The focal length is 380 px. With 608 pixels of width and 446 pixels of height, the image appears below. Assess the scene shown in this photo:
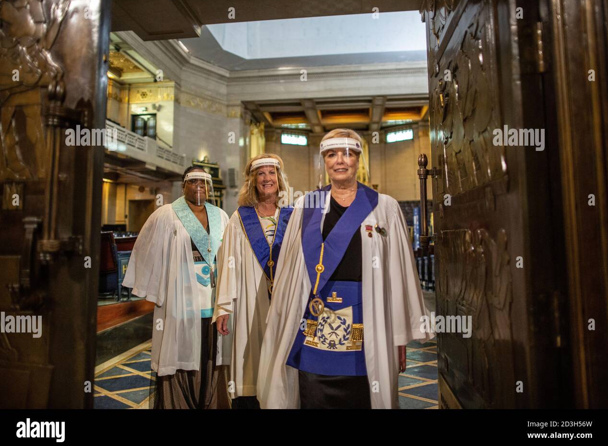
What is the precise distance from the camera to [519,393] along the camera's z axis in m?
1.51

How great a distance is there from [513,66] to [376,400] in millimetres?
1656

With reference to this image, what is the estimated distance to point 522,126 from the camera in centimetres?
147

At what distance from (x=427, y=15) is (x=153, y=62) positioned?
1324 centimetres

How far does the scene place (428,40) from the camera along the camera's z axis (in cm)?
275

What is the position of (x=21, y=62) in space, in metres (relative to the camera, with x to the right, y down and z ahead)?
(-1.42, -0.80, 1.92)

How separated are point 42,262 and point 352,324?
1.54 m

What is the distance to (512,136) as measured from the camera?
58.6 inches

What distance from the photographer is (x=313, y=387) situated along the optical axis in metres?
2.00

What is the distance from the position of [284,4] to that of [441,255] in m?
2.37

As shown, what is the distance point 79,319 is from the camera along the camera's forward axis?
1820mm

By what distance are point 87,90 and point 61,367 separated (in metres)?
1.34

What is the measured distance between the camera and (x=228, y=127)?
16765 millimetres

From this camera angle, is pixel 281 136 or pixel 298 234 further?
pixel 281 136

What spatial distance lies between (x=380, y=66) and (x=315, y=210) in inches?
617

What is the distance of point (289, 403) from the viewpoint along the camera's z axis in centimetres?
211

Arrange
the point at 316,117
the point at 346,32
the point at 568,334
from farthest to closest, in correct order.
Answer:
the point at 316,117 > the point at 346,32 > the point at 568,334

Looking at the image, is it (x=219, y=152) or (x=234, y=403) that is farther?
(x=219, y=152)

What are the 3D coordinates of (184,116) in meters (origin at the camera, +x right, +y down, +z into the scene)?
(-4.94, -4.42, 15.84)

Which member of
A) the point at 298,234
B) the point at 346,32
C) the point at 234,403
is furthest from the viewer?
the point at 346,32

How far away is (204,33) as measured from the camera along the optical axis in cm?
1254

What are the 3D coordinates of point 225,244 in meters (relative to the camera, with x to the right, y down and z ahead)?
(-0.57, 0.15, 2.77)

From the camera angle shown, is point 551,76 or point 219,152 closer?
point 551,76
